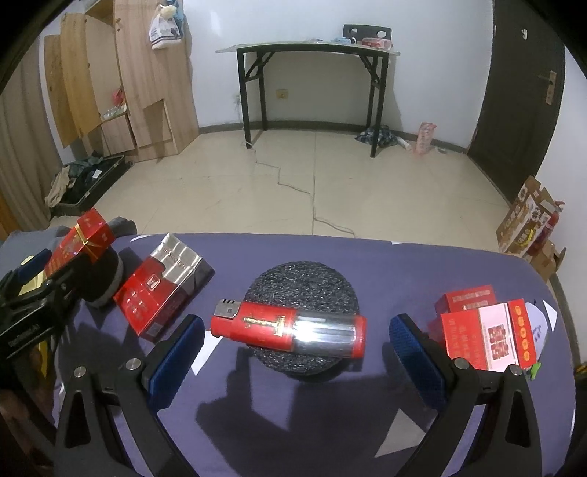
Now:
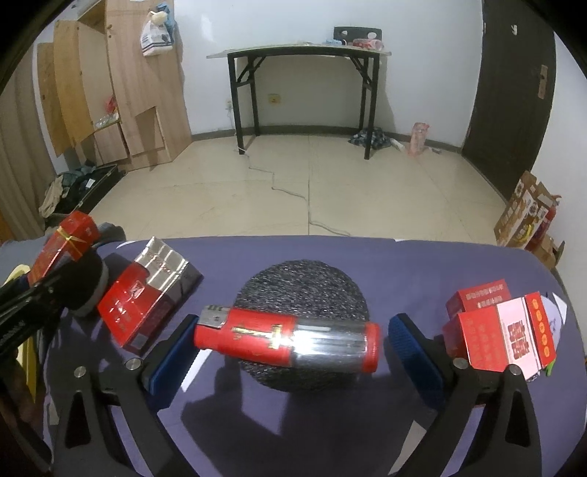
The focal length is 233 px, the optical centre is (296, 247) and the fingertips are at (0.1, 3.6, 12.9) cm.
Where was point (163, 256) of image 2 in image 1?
[178, 252]
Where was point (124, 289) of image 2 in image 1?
[140, 282]
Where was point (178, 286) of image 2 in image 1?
[192, 279]
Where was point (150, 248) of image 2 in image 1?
[166, 244]
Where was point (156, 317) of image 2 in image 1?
[171, 307]
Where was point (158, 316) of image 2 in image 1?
[172, 306]
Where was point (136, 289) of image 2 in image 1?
[152, 282]
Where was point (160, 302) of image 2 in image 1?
[175, 294]
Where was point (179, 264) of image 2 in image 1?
[193, 260]
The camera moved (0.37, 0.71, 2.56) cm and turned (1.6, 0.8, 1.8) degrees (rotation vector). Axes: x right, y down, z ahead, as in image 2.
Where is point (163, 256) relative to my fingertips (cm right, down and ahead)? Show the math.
Match in image 1: (178, 252)
Lens distortion: too large to triangulate
Depth by eye ~ 15.6 cm
Right of the camera ~ -10.1 cm
Down from the camera ~ 0.7 cm
From the fingertips = (right, down, depth) - fingertips = (-10.1, 0.7, 15.6) - (0.1, 3.6, 12.9) = (-10.2, -2.9, 2.7) cm
Would closing now pinch that exact spot? no
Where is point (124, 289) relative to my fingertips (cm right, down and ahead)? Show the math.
Match in image 1: (140, 282)
Lens distortion: too large to triangulate
Depth by eye ~ 13.7 cm
Right of the camera ~ -12.9 cm
Down from the camera ~ 3.2 cm
From the fingertips = (right, down, depth) - fingertips = (-12.9, 3.2, 13.7) - (0.1, 3.6, 12.9) = (-13.0, -0.4, 0.8) cm
Would closing now pinch that exact spot? no
